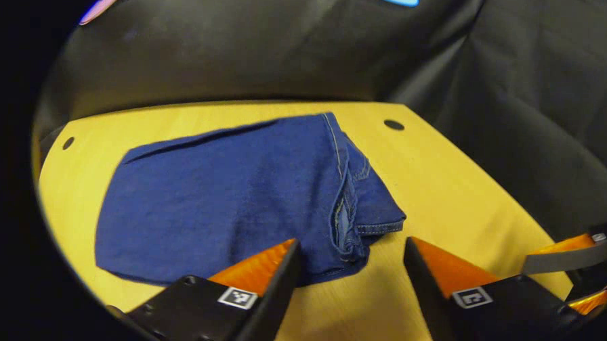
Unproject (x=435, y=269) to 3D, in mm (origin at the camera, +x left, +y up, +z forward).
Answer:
(-67, -64, 90)

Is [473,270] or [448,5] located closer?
[473,270]

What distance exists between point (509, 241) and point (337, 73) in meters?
0.492

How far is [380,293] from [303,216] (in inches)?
4.43

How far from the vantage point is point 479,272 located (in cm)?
7.5

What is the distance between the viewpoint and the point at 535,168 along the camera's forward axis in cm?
31.7

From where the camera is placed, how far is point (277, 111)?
423 mm

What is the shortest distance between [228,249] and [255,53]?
0.391 meters

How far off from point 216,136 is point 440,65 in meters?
0.577

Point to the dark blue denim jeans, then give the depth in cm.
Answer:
(227, 197), 22.6 cm

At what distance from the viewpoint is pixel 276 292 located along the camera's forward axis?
3.67 inches

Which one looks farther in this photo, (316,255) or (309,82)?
(309,82)

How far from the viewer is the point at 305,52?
0.393m

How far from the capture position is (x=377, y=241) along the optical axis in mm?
201

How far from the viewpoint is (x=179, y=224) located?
7.60 inches

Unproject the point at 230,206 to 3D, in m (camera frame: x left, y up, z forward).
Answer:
(0.077, -0.042, 0.215)

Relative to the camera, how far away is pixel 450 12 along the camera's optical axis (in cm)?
31.5

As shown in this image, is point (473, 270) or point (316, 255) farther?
point (316, 255)
